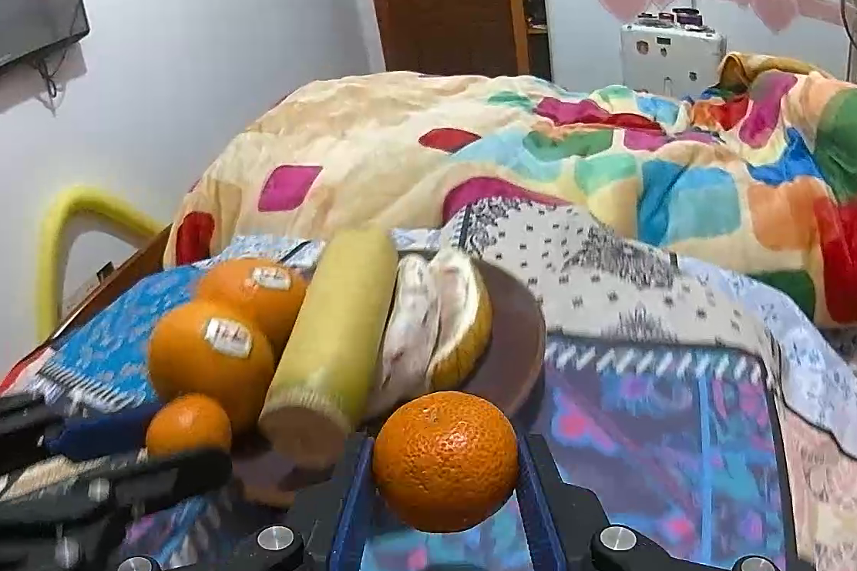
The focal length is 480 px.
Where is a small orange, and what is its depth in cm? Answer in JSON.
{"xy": [444, 454], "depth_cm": 10.3}
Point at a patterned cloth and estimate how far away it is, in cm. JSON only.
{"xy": [816, 186], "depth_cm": 39.7}
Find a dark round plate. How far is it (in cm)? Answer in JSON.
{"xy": [503, 377], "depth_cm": 20.5}
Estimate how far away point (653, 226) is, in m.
0.453
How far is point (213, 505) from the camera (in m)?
0.186
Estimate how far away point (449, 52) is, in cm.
234.9
